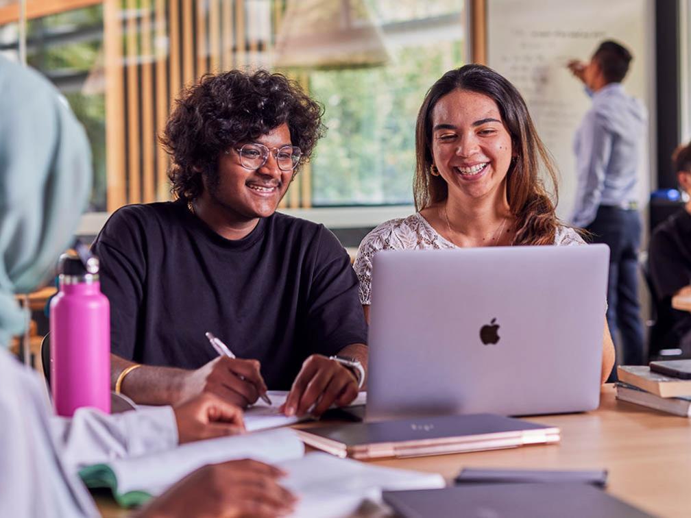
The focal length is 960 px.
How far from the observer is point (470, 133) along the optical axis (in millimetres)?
2359

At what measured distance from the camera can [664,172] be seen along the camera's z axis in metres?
5.53

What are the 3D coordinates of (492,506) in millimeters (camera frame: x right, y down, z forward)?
(163, 273, 1061)

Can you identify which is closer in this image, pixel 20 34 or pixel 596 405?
pixel 596 405

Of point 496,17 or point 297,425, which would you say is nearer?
point 297,425

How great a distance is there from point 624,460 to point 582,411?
0.30m

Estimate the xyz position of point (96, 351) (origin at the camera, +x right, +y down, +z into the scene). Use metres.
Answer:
(-0.33, 0.12, 1.28)

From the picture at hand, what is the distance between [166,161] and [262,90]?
3.20m

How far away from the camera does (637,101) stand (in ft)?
16.5

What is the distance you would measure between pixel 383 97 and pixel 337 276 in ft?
11.5

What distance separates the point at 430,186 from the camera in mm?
2536

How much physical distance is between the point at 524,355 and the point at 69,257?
70cm

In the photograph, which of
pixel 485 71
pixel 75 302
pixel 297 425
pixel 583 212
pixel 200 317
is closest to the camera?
pixel 75 302

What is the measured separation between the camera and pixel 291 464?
119cm

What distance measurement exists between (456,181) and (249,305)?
636mm

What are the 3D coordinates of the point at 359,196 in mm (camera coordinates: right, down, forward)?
(81, -357, 5519)

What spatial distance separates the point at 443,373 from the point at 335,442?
0.76 ft

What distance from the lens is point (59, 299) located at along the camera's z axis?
1278 mm

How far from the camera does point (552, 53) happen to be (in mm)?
5200

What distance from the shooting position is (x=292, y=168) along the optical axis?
7.17ft

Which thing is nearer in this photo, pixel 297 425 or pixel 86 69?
pixel 297 425

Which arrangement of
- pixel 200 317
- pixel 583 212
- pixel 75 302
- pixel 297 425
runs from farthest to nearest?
pixel 583 212 > pixel 200 317 > pixel 297 425 > pixel 75 302

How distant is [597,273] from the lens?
1.51 metres
